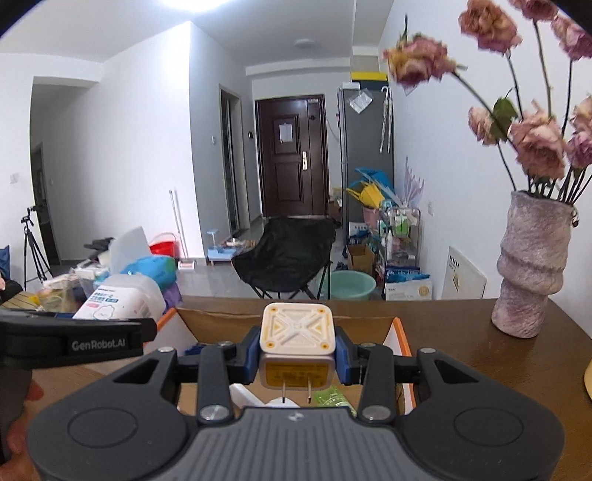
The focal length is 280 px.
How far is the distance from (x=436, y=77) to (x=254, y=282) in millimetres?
1385

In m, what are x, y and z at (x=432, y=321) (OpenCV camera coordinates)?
(0.241, 0.096, 0.442)

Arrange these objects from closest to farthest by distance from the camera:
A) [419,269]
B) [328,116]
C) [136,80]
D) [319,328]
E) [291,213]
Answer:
[319,328] → [419,269] → [136,80] → [328,116] → [291,213]

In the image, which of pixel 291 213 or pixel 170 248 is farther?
pixel 291 213

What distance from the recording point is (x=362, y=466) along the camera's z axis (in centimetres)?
4.0

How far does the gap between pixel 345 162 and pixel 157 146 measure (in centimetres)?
198.7

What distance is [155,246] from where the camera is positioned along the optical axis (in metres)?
2.685

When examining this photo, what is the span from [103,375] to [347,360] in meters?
0.427

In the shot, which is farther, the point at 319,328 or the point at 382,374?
the point at 319,328

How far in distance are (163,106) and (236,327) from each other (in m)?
2.834

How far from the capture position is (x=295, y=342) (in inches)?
4.86

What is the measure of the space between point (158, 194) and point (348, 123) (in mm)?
2135

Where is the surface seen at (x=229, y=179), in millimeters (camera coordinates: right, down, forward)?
(-908, -1197, 3534)

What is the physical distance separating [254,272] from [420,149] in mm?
1438

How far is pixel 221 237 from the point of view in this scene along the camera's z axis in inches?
127.26

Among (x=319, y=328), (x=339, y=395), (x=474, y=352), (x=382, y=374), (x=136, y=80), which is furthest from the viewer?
(x=136, y=80)

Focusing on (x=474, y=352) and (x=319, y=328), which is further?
(x=474, y=352)

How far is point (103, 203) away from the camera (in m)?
2.732

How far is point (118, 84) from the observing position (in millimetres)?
2137

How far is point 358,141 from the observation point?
2.608m

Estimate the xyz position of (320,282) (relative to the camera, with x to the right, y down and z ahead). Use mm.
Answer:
(146, 94, 1726)

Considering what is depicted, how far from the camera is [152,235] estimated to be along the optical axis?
279.0cm

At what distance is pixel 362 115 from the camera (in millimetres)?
2489
